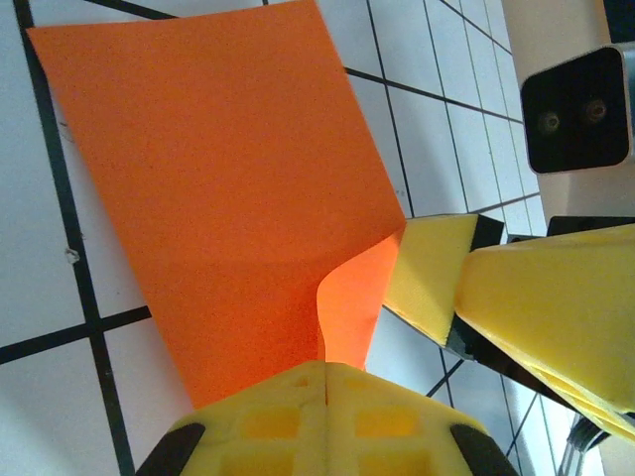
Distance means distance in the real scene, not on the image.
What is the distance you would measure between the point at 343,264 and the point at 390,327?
0.084 metres

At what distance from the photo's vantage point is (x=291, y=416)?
7.1 centimetres

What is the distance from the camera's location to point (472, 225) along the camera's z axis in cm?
16.6

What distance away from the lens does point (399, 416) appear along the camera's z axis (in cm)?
7.1

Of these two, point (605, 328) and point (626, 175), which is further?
point (626, 175)

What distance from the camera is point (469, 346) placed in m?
0.174

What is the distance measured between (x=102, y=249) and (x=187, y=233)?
26 mm

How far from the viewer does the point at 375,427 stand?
0.236 feet

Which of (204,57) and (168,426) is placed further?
(204,57)

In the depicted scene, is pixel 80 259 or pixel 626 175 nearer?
pixel 80 259

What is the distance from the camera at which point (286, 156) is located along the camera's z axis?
155 millimetres

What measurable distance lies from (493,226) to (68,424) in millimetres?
167

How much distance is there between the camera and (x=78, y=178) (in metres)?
0.112

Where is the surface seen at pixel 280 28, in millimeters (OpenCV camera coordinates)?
(-15, -91, 168)

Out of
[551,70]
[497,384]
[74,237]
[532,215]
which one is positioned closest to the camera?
[74,237]

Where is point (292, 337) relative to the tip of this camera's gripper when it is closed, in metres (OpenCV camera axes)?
(-0.010, 0.001, 0.049)

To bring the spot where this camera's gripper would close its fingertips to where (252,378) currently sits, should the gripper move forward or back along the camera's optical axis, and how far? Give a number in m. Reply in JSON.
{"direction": "forward", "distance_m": 0.042}

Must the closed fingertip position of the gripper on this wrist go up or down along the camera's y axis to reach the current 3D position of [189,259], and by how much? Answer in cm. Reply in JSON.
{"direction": "up", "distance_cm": 2.8}

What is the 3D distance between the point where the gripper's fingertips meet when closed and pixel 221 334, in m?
0.051

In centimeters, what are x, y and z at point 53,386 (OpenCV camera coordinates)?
(-6.8, 3.8, 10.0)

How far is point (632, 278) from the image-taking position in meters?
0.071

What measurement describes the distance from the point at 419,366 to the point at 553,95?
0.161 metres

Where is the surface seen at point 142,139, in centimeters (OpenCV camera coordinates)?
(-5.6, -3.2, 12.5)

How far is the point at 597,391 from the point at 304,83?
0.146 meters

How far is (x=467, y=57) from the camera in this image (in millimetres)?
399

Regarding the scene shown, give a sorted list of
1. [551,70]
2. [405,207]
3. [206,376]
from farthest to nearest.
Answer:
[405,207]
[551,70]
[206,376]

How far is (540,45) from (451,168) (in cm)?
40.3
